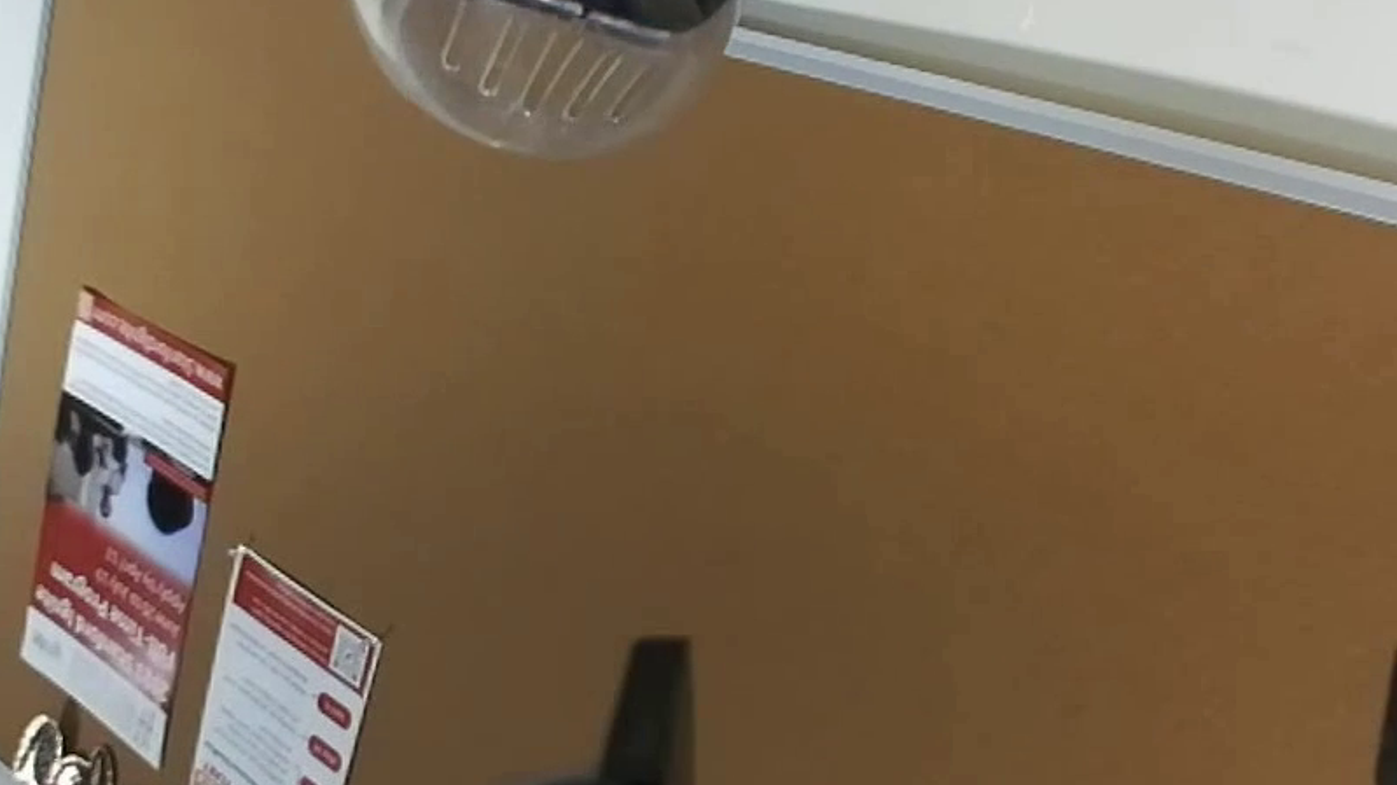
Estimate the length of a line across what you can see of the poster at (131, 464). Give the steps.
Actual span: about 41.7 cm
Edges: (88, 710), (155, 328)
Apparent span = sqrt((155 - 88)^2 + (710 - 328)^2) = 388 px
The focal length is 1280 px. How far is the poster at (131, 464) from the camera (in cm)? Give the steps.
Distance = focal length * actual span / apparent span = 1280 * 41.7 / 388 = 137.6 cm
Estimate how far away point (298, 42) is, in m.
1.13
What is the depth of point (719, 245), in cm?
90.7
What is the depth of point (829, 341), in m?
0.86
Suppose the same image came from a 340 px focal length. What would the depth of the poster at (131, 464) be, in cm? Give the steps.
Distance = focal length * actual span / apparent span = 340 * 41.7 / 388 = 36.5 cm
